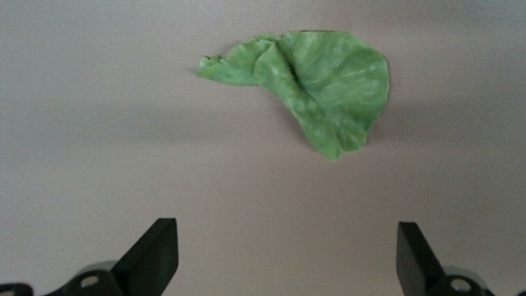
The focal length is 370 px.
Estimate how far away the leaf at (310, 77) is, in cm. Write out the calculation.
True span ≈ 11.7 cm
Opposite edges: (250, 39), (375, 119)
Span in the image = √((375 − 250)² + (119 − 39)²) = 148 px
Depth = focal length × true span / span in the image = 370 × 11.7 / 148 = 29.2 cm
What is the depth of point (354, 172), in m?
0.321
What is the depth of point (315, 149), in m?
0.316
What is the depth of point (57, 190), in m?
0.332
